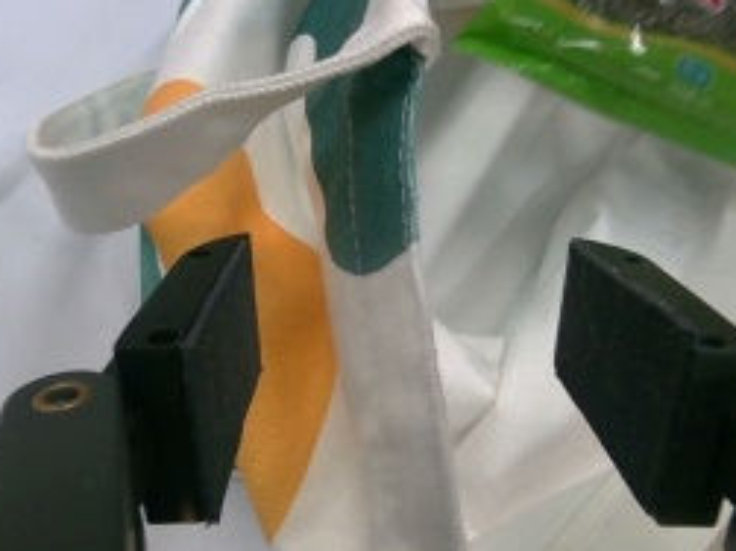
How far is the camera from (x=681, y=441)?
0.266ft

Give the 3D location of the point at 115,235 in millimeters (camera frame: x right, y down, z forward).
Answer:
(-96, -15, 242)

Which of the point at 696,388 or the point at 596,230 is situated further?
the point at 596,230

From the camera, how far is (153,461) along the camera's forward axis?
7.9 cm

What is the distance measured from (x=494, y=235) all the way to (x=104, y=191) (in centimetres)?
17.4

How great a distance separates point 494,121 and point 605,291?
217mm

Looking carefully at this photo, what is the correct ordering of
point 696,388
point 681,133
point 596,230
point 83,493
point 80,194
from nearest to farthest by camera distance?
point 83,493 → point 696,388 → point 80,194 → point 681,133 → point 596,230

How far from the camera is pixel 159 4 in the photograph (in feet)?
0.997

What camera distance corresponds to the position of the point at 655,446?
85mm

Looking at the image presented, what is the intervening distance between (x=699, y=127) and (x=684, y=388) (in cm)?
16.2

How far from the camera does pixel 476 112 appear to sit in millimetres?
302

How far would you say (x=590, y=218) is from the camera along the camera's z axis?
258mm

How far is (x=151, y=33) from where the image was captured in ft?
0.966

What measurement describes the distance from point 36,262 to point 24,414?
183 millimetres

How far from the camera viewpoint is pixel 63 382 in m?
0.075

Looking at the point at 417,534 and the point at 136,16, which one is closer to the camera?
the point at 417,534

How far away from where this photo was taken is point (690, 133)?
21.2cm

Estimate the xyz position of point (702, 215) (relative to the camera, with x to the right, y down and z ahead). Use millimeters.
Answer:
(136, -24, 260)

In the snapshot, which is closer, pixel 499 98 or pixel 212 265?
pixel 212 265

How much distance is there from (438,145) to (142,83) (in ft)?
0.417

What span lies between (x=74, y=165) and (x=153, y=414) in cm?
6.5

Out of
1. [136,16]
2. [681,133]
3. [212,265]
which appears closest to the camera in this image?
[212,265]

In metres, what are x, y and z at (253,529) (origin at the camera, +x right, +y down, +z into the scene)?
(-0.037, 0.081, 0.200)
